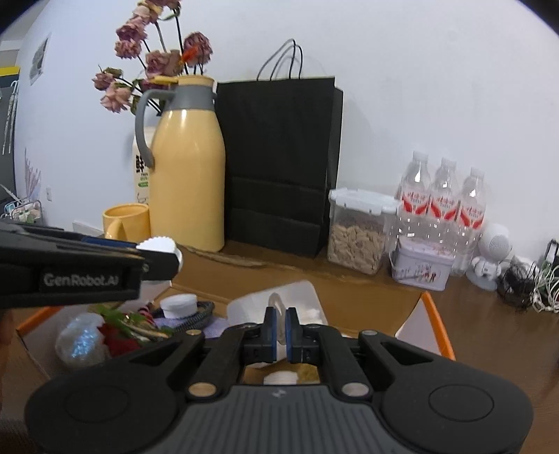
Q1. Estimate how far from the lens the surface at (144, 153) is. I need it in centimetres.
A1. 33.9 centimetres or so.

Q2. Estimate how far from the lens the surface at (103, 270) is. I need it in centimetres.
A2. 7.5 centimetres or so.

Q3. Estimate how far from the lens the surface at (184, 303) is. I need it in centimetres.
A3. 24.0 centimetres or so.

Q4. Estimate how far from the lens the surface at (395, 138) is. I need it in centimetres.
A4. 45.4 centimetres or so.

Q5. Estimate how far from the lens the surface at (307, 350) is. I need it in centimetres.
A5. 9.2 centimetres or so.

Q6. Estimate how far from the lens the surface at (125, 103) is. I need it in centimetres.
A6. 42.0 centimetres or so.

